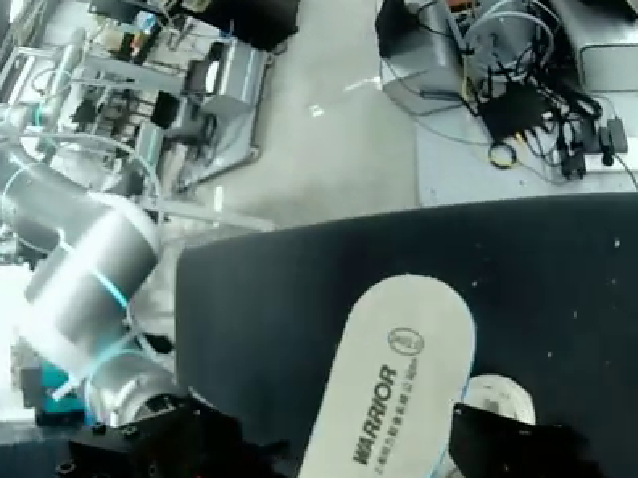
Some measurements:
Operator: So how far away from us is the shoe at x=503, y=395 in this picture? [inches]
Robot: about 7.5 inches
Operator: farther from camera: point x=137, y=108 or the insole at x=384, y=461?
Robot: point x=137, y=108
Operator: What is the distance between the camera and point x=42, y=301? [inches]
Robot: about 8.8 inches
